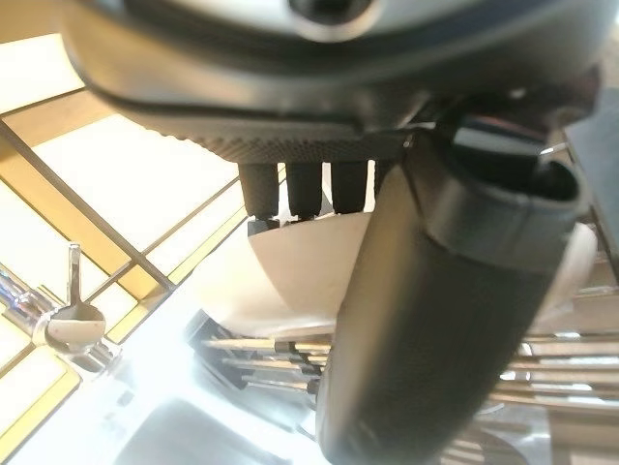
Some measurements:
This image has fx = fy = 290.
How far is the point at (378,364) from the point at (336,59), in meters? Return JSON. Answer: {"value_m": 0.064}
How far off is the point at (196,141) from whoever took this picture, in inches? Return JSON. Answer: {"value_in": 2.8}
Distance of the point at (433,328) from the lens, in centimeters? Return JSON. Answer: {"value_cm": 6.4}
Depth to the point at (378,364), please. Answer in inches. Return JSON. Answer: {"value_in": 2.8}
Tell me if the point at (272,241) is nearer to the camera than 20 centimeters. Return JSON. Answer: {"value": true}
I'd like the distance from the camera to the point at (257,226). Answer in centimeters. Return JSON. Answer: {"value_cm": 12.6}
